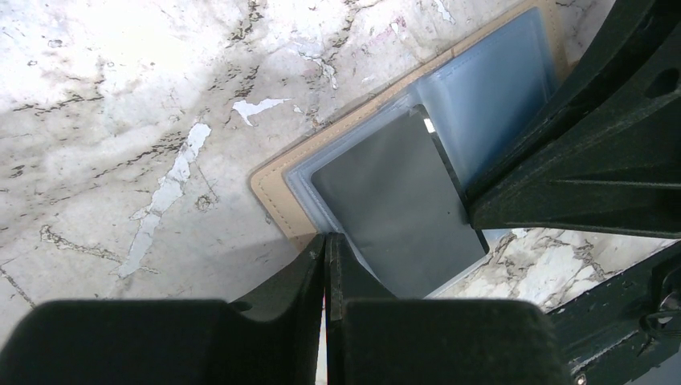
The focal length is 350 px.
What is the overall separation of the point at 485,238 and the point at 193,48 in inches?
6.04

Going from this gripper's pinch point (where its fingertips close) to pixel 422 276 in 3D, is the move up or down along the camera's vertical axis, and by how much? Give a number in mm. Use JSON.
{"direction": "down", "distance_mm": 20}

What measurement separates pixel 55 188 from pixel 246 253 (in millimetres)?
67

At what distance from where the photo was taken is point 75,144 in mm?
110

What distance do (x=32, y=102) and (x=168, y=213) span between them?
51 mm

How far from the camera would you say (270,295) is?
0.080 metres

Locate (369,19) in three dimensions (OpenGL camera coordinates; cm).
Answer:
(1.0, 6.9, -13.4)

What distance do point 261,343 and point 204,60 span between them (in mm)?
103

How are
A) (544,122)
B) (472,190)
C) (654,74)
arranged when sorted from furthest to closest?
1. (472,190)
2. (544,122)
3. (654,74)

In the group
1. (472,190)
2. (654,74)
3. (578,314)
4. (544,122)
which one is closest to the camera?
(654,74)

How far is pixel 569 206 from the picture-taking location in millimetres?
146

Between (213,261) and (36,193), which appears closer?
(36,193)

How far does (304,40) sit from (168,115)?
55 mm

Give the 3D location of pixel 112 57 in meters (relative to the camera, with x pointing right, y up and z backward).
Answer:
(-0.072, 0.044, -0.107)

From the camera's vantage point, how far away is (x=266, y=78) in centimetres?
12.6

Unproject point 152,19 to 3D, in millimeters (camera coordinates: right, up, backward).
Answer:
(-60, 56, -109)

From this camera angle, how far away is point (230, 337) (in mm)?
37

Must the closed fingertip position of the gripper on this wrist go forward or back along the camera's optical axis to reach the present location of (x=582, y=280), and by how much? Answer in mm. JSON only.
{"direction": "forward", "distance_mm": 91}

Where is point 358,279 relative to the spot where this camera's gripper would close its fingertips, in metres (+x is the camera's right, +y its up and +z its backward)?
(0.011, -0.003, 0.058)

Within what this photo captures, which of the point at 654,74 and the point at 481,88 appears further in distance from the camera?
the point at 481,88

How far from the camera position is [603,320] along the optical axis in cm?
26.6

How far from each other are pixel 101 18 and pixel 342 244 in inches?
4.08

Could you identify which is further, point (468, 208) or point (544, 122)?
point (468, 208)

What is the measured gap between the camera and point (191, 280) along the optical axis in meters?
0.137

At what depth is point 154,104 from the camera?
0.115 meters

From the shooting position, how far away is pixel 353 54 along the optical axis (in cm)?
13.6

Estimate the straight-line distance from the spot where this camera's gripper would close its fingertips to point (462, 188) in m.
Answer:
0.070
